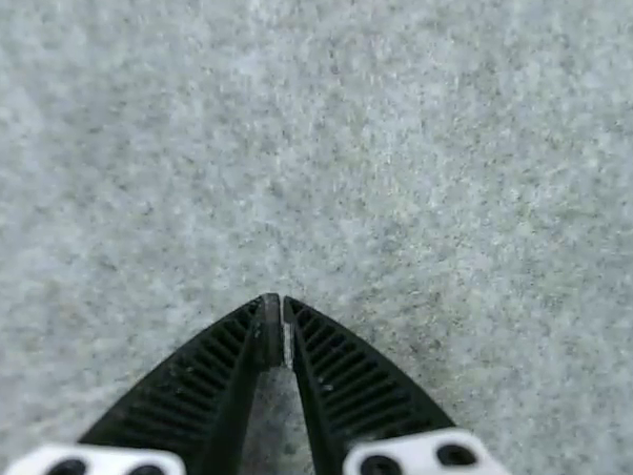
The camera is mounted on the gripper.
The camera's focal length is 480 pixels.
Guess how far the spot at pixel 307,310 is from the lens. (in metres)

about 0.111 metres

Guess how far the spot at pixel 470,298 is from the lens. (in metres)

about 0.122 metres

Guess how far the spot at pixel 339,426 is from the lens. (in metres)

about 0.085 metres

Guess how far the spot at pixel 17,439 is from the lens. (in metres)

about 0.102 metres

Guess how far the spot at pixel 325,66 is from the lens. (in metres)

about 0.110 metres

